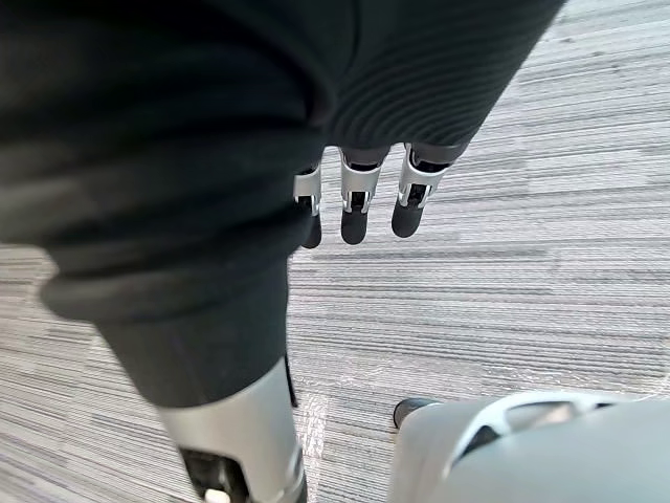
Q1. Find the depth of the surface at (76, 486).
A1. 26 inches

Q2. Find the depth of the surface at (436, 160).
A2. 5 inches

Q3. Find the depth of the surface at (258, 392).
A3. 3 inches

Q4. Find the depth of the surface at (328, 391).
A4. 22 inches

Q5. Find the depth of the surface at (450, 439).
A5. 8 inches

